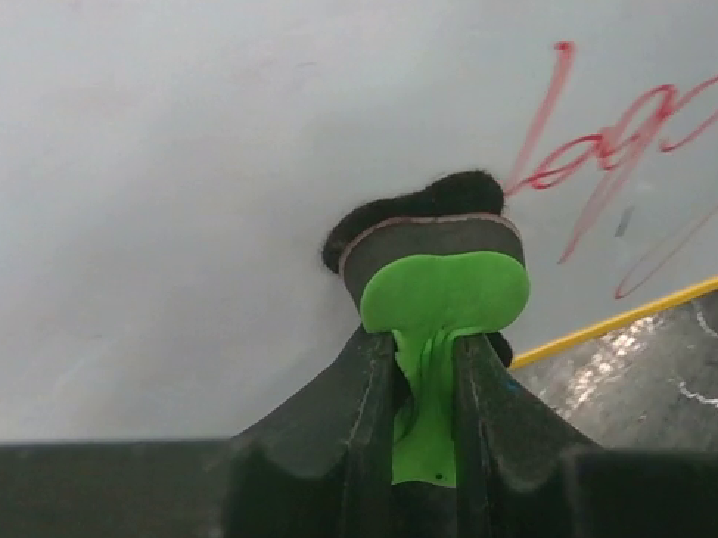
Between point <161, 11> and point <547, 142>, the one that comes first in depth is point <161, 11>.
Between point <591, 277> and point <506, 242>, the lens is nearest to point <506, 242>.
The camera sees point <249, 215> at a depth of 0.115 meters.
